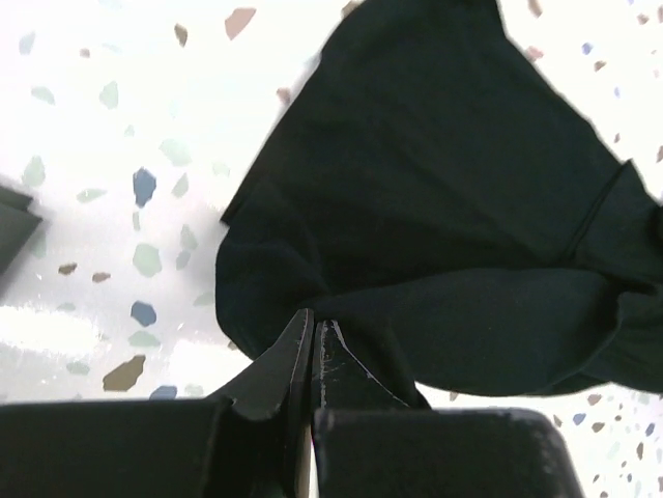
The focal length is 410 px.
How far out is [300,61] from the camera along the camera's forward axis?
0.262 meters

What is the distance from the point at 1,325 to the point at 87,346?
0.041 m

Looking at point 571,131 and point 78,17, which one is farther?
point 571,131

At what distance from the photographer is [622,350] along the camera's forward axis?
1.180ft

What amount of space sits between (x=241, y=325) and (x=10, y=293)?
0.120 meters

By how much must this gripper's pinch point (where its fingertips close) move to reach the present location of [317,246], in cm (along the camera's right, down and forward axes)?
(-0.6, -2.8, 12.8)

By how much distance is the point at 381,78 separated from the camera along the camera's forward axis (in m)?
0.285

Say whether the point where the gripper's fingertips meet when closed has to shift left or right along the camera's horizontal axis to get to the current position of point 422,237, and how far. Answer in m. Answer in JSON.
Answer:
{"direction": "right", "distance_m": 0.072}

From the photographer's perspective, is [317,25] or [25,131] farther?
[317,25]

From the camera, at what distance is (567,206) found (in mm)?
366

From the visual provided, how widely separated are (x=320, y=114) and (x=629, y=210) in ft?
1.073

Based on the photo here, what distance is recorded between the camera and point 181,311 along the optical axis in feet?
0.796

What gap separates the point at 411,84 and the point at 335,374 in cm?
26.1

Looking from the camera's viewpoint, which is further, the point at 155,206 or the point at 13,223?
the point at 155,206

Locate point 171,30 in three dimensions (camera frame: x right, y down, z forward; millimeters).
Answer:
(-97, -128, 231)

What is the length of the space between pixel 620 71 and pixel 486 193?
20.6cm

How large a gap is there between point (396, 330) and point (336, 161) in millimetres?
125

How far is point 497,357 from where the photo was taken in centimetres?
32.3

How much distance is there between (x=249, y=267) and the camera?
0.772ft

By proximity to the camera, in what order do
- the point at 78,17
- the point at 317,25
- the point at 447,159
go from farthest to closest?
the point at 447,159 → the point at 317,25 → the point at 78,17

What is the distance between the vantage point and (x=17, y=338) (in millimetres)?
211

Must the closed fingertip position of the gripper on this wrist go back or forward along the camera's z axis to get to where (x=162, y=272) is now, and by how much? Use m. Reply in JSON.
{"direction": "forward", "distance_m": 0.089}

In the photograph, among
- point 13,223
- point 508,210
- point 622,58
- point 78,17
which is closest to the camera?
point 13,223

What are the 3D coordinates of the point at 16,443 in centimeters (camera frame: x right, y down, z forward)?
(-2.5, 1.5, 3.1)

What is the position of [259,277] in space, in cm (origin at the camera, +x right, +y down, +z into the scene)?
(-4.5, 1.4, 23.2)

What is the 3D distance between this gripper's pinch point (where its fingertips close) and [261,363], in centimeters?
5.5

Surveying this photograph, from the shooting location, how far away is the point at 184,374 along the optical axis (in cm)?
24.5
